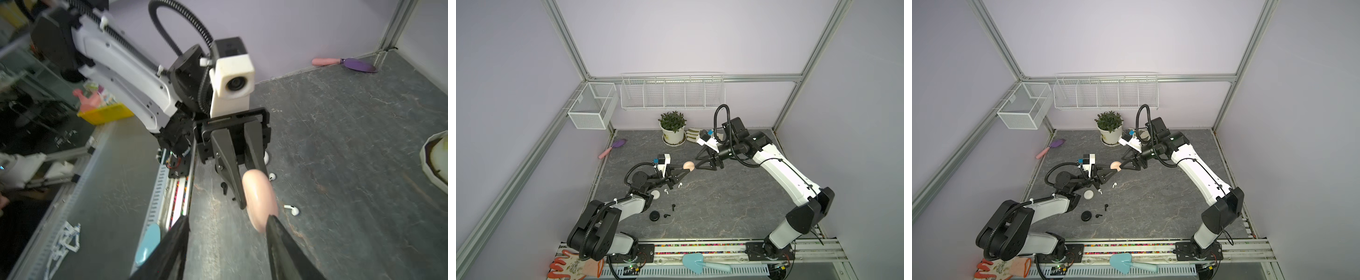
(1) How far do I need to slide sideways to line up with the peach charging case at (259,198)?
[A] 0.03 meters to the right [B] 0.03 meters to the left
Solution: [A] 0.03 meters to the right
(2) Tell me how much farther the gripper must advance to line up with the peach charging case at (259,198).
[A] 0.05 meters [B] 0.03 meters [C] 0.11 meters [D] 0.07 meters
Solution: [B] 0.03 meters
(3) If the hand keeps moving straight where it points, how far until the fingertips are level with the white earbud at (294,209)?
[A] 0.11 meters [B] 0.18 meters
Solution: [B] 0.18 meters
